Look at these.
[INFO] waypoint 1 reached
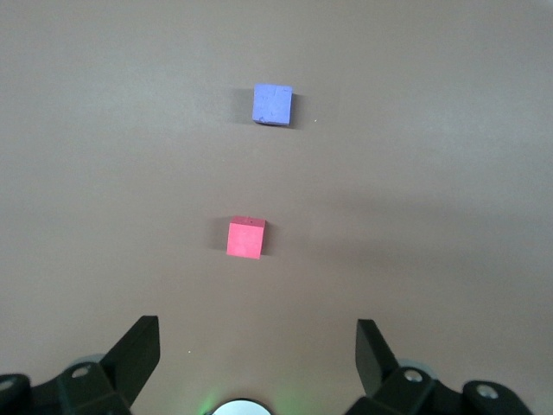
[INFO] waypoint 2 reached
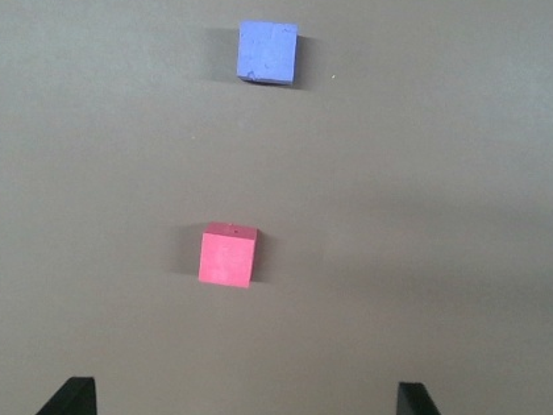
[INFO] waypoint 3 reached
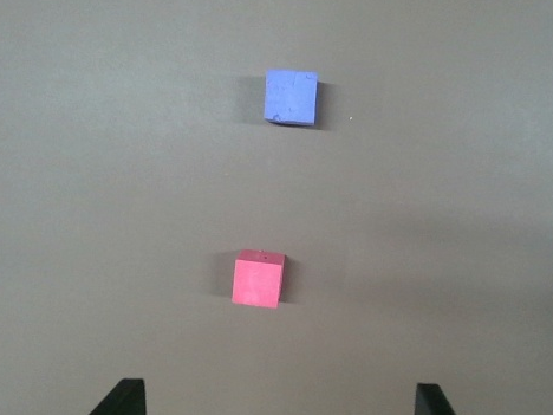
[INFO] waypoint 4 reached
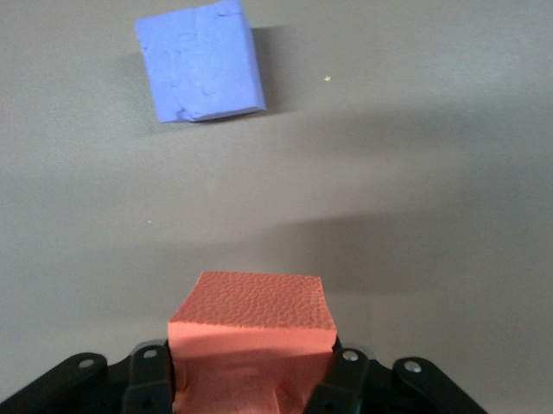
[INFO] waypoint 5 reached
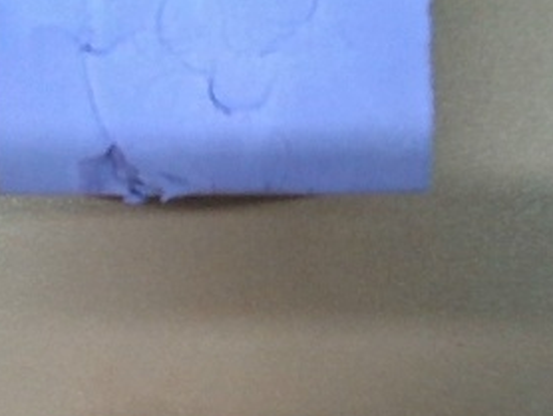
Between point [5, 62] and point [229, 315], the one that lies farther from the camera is point [229, 315].
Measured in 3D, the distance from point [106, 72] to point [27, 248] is 7 cm.
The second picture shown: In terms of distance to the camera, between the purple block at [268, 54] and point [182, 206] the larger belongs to point [182, 206].
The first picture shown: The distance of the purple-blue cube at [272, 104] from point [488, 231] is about 48 cm.
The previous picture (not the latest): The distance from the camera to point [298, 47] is 24 cm.
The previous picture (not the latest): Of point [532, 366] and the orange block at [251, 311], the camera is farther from point [532, 366].
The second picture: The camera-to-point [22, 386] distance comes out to 68 cm.
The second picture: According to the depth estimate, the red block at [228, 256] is 59 cm from the camera.
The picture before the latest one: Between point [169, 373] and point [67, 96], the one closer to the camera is point [169, 373].
